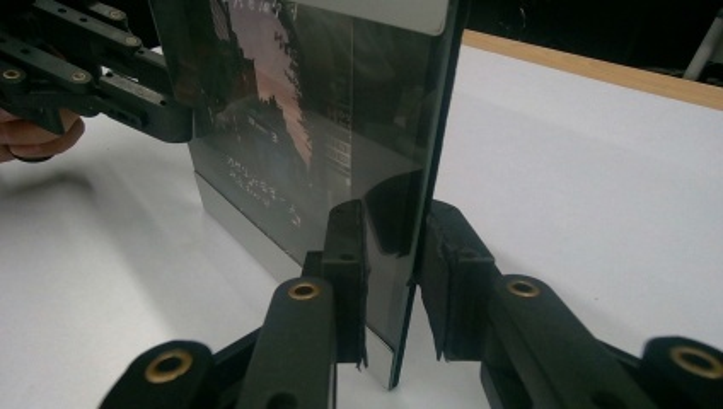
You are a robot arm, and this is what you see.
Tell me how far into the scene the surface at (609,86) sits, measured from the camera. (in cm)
The surface at (609,86) lies at roughly 31.4 cm from the camera.
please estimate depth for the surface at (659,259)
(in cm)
The distance between the lens and the surface at (659,259) is 18.1 cm.
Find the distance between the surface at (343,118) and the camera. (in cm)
The camera sees the surface at (343,118) at a depth of 8.7 cm.
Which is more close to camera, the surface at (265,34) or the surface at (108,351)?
Of the surface at (265,34) and the surface at (108,351), the camera is closer to the surface at (265,34).
